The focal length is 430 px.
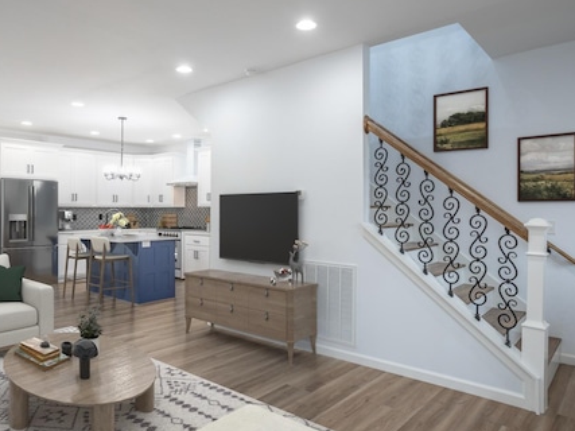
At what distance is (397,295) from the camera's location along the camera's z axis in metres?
3.73

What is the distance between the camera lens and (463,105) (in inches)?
180

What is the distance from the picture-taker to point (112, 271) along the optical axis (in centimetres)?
627

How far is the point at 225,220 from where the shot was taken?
16.1 feet

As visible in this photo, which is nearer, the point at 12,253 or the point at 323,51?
the point at 323,51

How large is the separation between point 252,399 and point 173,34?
9.91 feet

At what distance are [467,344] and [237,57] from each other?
3.25 meters

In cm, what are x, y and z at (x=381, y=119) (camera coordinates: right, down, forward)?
(110, -114, 511)

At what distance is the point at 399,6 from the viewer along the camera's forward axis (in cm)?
319

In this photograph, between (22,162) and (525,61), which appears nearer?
(525,61)

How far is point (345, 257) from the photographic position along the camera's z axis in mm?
4050

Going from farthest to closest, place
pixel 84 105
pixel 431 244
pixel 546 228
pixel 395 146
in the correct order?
pixel 84 105, pixel 431 244, pixel 395 146, pixel 546 228

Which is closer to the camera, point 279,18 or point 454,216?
point 279,18

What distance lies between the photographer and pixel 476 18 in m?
3.45

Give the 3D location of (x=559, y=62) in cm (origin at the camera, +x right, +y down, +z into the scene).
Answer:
(250, -142, 409)

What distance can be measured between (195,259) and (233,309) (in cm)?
369

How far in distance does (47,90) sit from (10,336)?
3.04 m

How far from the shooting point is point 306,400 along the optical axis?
124 inches

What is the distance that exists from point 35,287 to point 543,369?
4.25 metres

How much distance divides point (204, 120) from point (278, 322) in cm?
273

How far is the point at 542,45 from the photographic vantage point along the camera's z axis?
408 cm

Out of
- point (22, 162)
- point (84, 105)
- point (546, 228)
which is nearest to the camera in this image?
point (546, 228)

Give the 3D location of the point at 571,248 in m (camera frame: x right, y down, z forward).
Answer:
(2.59, 0.30, 4.10)
